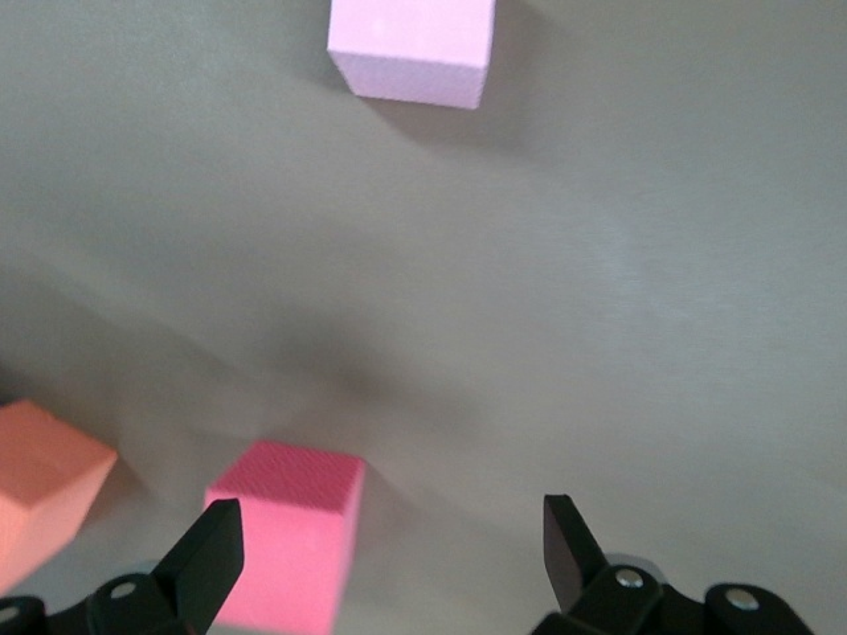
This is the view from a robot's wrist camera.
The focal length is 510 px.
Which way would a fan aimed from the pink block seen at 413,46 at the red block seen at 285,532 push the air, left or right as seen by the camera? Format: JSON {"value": "left"}
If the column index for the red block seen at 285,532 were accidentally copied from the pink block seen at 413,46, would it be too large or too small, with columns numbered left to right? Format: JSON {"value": "too large"}
